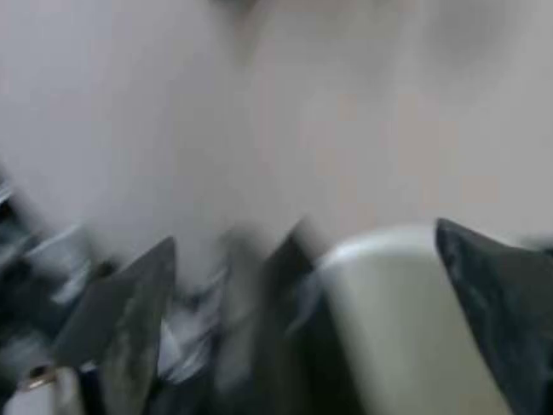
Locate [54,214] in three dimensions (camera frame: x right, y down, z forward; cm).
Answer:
(-36.0, 0.8, 66.4)

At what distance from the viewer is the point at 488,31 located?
409 mm

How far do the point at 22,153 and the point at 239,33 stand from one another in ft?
1.23

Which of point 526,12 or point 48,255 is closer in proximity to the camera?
point 526,12

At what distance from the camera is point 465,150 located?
479 mm

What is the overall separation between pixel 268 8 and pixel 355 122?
140 millimetres

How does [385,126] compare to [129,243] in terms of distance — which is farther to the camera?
[129,243]

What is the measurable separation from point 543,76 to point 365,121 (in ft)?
0.60

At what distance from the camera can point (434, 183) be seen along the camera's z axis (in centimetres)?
51.0

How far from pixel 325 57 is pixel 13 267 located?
483 mm

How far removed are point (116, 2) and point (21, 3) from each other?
121mm

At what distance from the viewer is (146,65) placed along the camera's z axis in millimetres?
494

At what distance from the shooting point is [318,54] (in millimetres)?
452

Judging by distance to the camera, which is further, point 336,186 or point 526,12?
point 336,186

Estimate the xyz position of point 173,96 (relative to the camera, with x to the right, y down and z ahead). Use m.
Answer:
(-0.128, -0.102, 0.511)

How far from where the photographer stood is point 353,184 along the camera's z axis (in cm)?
53.4

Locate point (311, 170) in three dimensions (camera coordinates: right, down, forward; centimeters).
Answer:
(4.5, -3.5, 53.4)

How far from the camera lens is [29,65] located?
52.2cm

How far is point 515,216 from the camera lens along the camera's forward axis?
0.51 metres

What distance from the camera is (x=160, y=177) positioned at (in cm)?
58.4

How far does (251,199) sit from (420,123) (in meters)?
0.23
